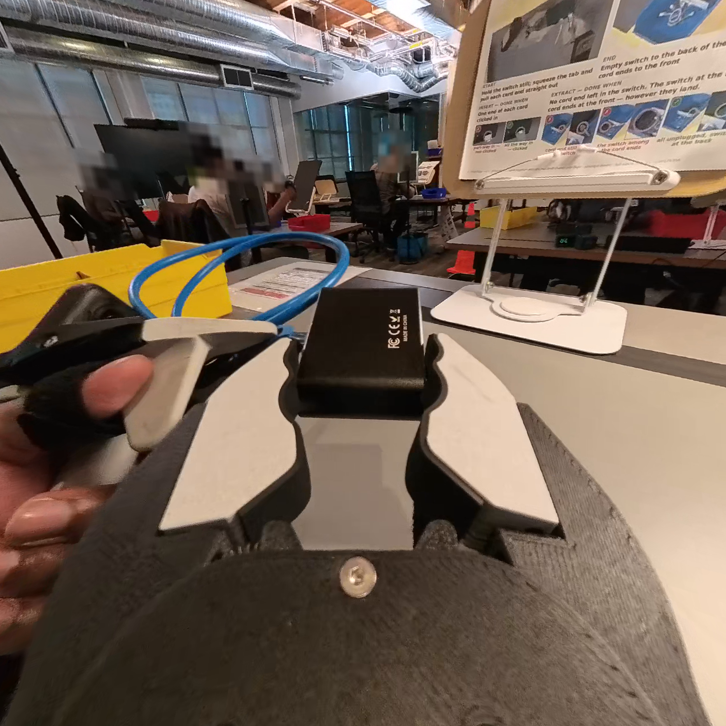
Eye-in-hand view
farther target (the black switch near 363,338, the surface at 451,564) ... The black switch near 363,338
farther target (the white stand near 557,322, the surface at 228,21) ... The surface at 228,21
farther target (the surface at 301,14, the surface at 721,520) ... The surface at 301,14
farther target (the surface at 8,219, the surface at 719,125) ... The surface at 8,219
